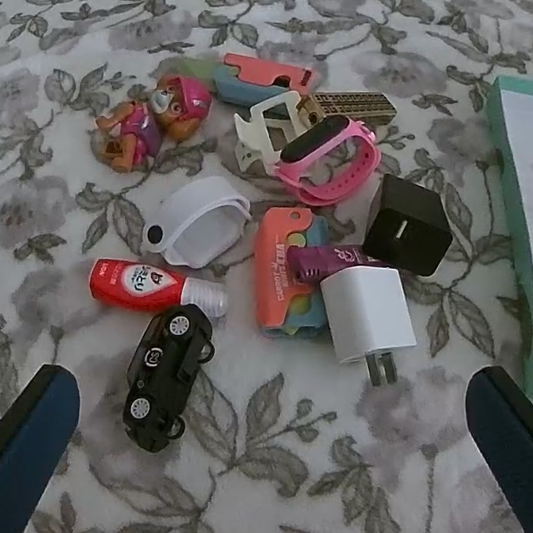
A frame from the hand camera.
**Question:** Check whether the width of the small black toy car is under 1 centimetre. (Y/N)
**Answer:** N

**Question:** If I'm looking through this camera, how far away is the small black toy car? In centimeters, please. No need to be exact. Don't use digits.
**Answer:** Twenty-three centimetres

**Question:** Tell me the distance between the camera and the black box near (410, 235). In centimeters, please. No need to be exact. Don't use digits.
**Answer:** Twenty-five centimetres

